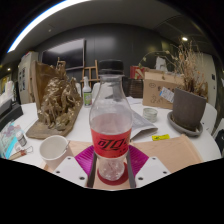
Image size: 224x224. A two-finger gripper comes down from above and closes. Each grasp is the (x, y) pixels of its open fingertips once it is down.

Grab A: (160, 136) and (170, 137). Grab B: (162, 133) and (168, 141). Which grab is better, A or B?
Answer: B

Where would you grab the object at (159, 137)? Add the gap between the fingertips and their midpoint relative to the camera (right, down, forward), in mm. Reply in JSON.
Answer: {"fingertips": [[159, 134], [164, 141]], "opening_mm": 51, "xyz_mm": [205, 110, 309]}

